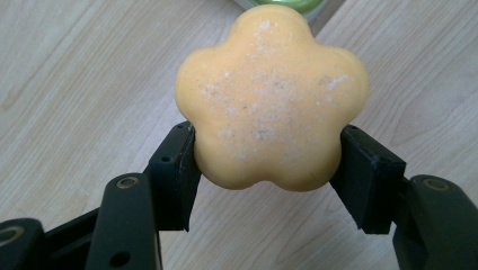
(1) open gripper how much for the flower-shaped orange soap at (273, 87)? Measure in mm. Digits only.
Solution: 53
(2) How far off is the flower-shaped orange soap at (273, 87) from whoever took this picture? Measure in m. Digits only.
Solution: 0.066
